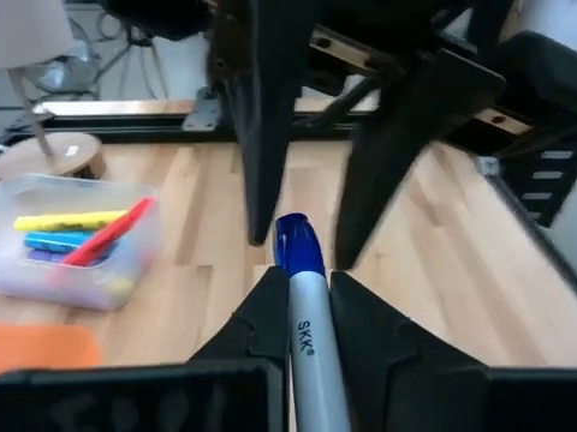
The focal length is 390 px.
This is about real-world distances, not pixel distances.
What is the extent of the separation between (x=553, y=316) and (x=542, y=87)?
313mm

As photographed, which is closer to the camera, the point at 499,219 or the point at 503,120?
the point at 503,120

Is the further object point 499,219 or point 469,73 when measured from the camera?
point 499,219

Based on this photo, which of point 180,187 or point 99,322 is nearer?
point 99,322

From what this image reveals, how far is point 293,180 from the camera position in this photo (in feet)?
1.799

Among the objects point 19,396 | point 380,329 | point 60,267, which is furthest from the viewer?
point 60,267

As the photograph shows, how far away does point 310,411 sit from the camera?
0.075 metres

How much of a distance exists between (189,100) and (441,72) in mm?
691

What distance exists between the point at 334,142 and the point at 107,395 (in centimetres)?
62.8

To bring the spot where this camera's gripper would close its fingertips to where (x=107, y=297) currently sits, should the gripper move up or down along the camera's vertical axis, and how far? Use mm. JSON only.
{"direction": "down", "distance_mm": 54}

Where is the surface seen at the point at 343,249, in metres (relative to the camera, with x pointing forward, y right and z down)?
(0.129, 0.018, 0.011)

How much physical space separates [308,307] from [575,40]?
14.088 ft

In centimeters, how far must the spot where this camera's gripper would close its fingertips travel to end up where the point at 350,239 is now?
2.6

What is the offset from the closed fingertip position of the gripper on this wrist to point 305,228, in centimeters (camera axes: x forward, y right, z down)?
(1.6, -0.2, -1.6)

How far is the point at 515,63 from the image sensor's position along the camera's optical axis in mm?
145

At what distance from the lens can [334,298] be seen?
9.3 centimetres

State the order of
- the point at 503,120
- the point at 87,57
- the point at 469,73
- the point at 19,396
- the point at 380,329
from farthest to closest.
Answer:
the point at 87,57 → the point at 503,120 → the point at 469,73 → the point at 380,329 → the point at 19,396

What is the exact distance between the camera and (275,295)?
8.7 cm

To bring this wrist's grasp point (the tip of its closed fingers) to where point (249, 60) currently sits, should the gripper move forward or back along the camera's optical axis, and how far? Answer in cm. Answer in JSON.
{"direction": "forward", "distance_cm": 3.2}

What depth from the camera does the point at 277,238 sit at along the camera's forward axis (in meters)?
0.128

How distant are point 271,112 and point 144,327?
29.5 centimetres

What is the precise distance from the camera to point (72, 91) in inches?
114.17

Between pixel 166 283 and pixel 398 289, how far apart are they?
23.5 centimetres

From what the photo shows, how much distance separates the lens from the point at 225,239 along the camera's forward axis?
0.449 metres

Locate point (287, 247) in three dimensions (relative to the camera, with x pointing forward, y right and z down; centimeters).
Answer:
(11.8, 0.0, 1.0)

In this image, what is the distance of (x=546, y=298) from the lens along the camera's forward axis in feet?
1.260

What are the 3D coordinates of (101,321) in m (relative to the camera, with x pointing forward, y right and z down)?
(0.357, -0.175, 0.098)
